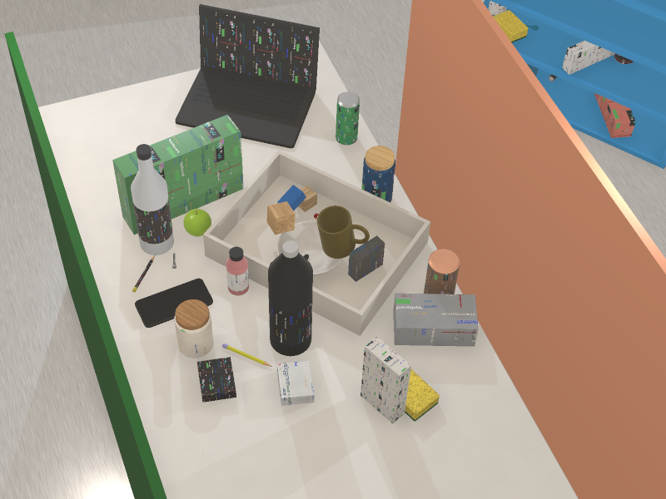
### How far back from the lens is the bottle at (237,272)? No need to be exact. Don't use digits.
two hundred forty-six centimetres

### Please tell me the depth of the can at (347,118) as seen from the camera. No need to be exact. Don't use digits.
two hundred seventy-four centimetres

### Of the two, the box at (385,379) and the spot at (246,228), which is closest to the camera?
the box at (385,379)

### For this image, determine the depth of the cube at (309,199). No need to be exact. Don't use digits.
two hundred sixty-five centimetres

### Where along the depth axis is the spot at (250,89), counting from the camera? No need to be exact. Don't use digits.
two hundred ninety-one centimetres

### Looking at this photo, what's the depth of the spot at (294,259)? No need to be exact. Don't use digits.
two hundred twenty-three centimetres

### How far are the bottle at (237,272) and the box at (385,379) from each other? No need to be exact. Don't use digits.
forty-two centimetres

